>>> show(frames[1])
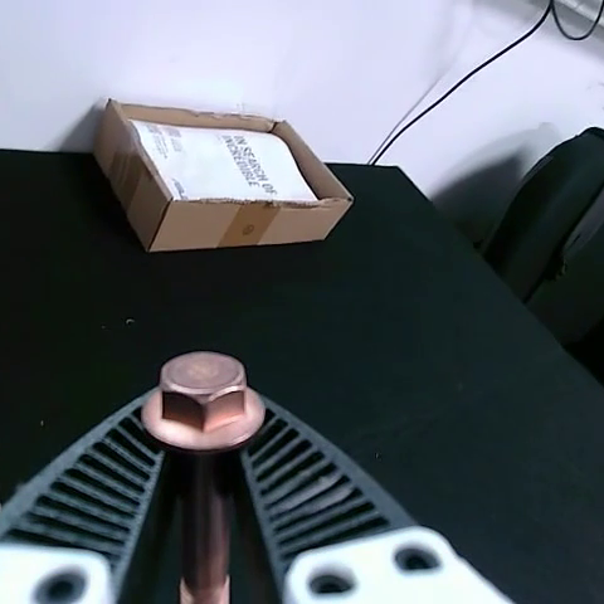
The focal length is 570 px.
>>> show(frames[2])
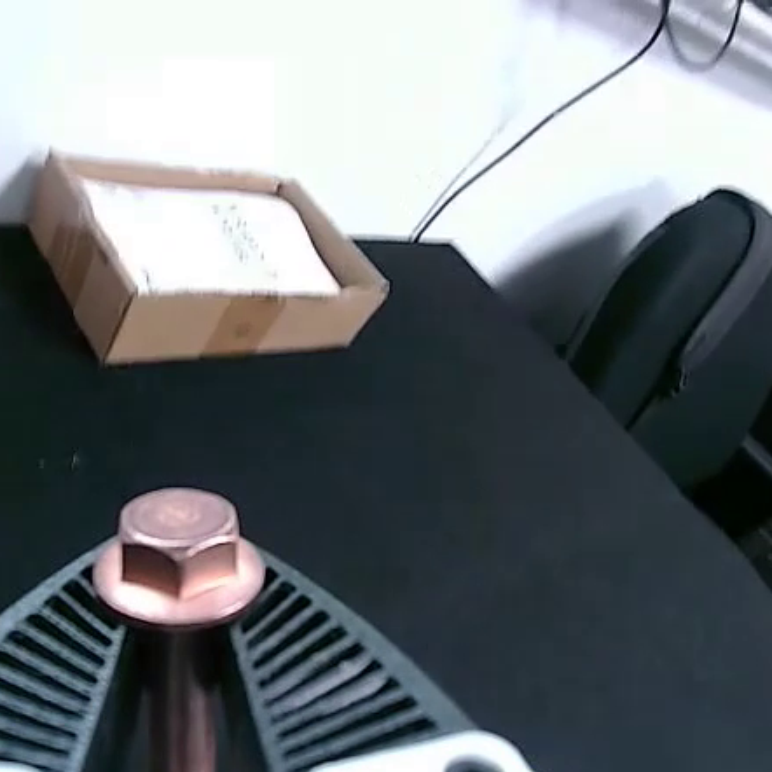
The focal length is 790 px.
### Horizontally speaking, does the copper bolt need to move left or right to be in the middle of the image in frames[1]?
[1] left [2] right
[2] right

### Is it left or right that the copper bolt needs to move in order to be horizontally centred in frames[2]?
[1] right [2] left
[1] right

